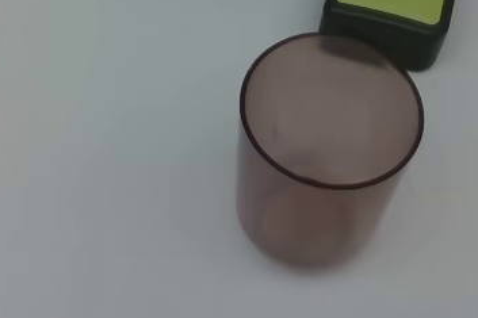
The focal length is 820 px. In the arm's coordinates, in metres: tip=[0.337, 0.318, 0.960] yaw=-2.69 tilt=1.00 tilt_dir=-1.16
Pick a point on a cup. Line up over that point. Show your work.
Cup: at (331, 157)
Where the gripper would land: below the picture
Error right in the picture ≈ 0.068 m
Error up in the picture ≈ 0.126 m
Picture right, in the arm's axes = (cos(yaw), sin(yaw)) = (cos(-2.69), sin(-2.69)) = (-0.900, -0.436)
Picture up, in the arm's axes = (-sin(yaw), cos(yaw)) = (0.436, -0.900)
Move = error right * picture right + error up * picture up = 0.068 * (-0.900, -0.436) + 0.126 * (0.436, -0.900) = (-0.006, -0.143) m
Target = tip + move = (0.337, 0.318) + (-0.006, -0.143) = (0.331, 0.175) m
Distance to move = sqrt((-0.006)^2 + (-0.143)^2) = 0.143 m
Already lined up (within 0.02 m)? 0.143 >= 0.02, so no
